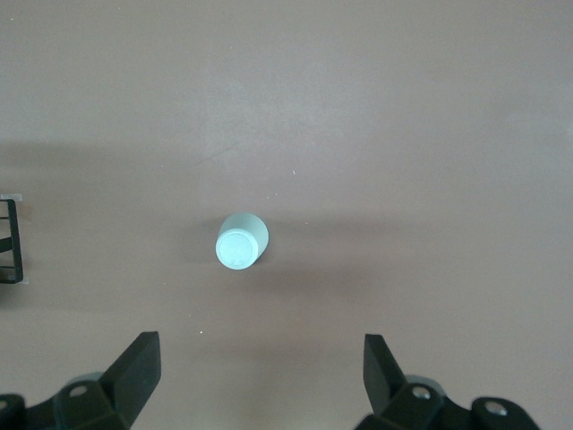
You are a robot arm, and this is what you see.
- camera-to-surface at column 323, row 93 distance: 0.51 metres.
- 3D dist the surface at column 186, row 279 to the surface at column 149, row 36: 0.37 metres.
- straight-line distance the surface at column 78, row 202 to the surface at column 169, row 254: 0.16 metres.
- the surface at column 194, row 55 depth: 0.50 metres.
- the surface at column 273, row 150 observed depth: 0.52 metres.
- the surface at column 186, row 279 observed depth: 0.55 metres.
